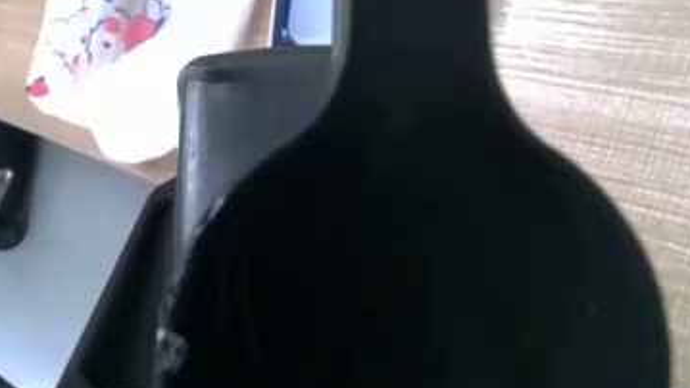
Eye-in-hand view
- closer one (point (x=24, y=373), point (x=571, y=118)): point (x=571, y=118)
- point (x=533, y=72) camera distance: 364 mm
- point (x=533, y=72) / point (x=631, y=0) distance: 54 mm
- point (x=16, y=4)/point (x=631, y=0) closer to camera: point (x=631, y=0)
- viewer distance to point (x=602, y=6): 348 mm
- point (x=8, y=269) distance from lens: 1962 mm
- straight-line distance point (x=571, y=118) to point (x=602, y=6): 57 mm
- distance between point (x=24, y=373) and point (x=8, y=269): 359 mm
